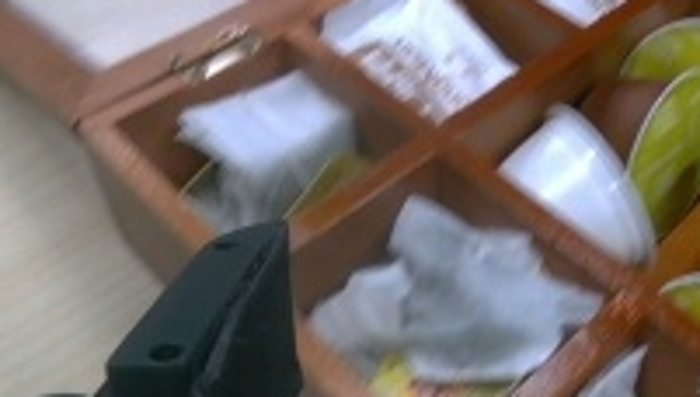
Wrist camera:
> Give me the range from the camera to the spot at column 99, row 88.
8.3 inches or so.
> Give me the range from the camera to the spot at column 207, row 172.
8.2 inches or so.
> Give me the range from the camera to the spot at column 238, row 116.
8.2 inches or so.
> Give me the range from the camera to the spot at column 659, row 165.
8.2 inches or so.
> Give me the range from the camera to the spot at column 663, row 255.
7.4 inches or so.
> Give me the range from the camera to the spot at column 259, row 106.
8.4 inches or so.
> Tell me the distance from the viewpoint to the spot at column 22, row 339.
8.5 inches from the camera.
